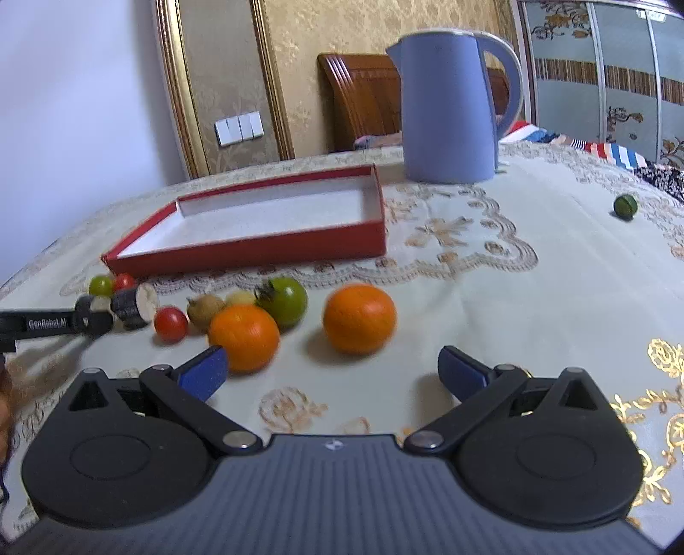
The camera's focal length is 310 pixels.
depth reading for the point at <443, 401>: 14.4 cm
range delta the point at <171, 311> minus the point at <256, 315>: 3.2 cm
viewer distance to the point at <90, 352>: 21.6 cm
the point at <435, 11> or the point at <409, 36> in front: The point at <409, 36>
